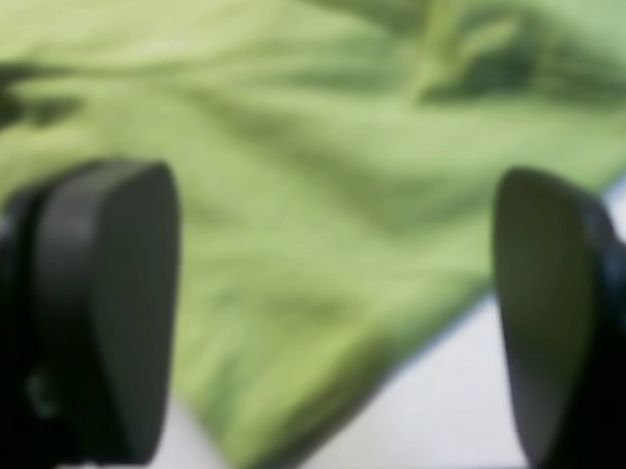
Tell me if pixel (610, 73) is farther away than pixel (153, 37). Write 1 for yes and 0 for no. Answer: 0
Is pixel (348, 190) less than 0.36 meters from the camera? Write 1 for yes and 0 for no. Answer: 1
How far into the scene is pixel (587, 242), counting from the camera? Answer: approx. 0.081 meters
